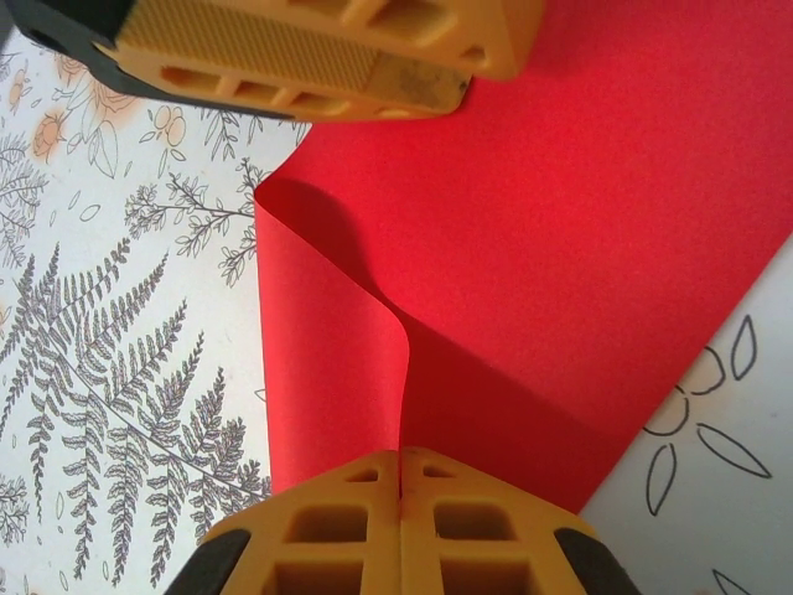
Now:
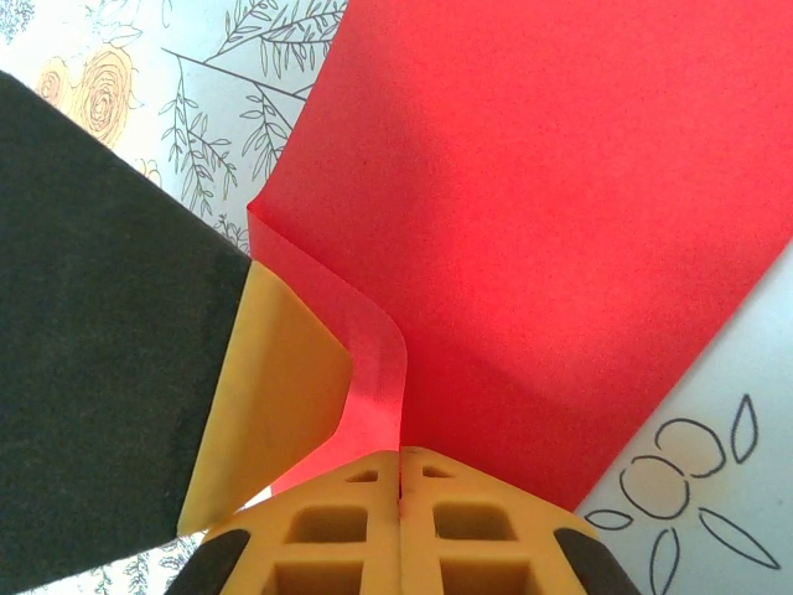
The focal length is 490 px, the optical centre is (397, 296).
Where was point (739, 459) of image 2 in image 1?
[737, 376]
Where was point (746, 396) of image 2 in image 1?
[747, 316]
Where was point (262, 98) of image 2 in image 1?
hidden
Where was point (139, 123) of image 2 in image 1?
hidden
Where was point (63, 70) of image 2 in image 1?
hidden
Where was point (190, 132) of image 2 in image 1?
hidden
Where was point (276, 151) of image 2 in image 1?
hidden
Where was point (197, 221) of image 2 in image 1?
moved
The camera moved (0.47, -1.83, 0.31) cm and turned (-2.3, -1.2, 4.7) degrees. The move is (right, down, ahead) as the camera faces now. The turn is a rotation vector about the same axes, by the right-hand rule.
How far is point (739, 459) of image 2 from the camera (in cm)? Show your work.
Same point in image 1: (737, 376)
Lens distortion: small
Corrected for the turn = (737, 376) rotated by (2.3, 1.2, -4.7) degrees = (755, 328)
Shift in y = 328 - 459 = -131 px
Pixels from centre = 328 - 296 = 32 px
Depth = (focal length · move down - pixels from centre · move ahead) / shift = (490 · (-1.83) - 32 · 0.31) / (-131) = (-896.7 - 9.92) / (-131) = -906.62 / (-131) = 6.9 cm
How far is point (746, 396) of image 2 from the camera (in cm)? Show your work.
Same point in image 1: (747, 316)
Lens distortion: small
Corrected for the turn = (747, 316) rotated by (2.3, 1.2, -4.7) degrees = (763, 267)
Shift in y = 267 - 396 = -129 px
Pixels from centre = 267 - 296 = -29 px
Depth = (focal length · move down - pixels from centre · move ahead) / shift = (490 · (-1.83) - (-29) · 0.31) / (-129) = (-896.7 - (-8.99)) / (-129) = -887.71 / (-129) = 6.9 cm
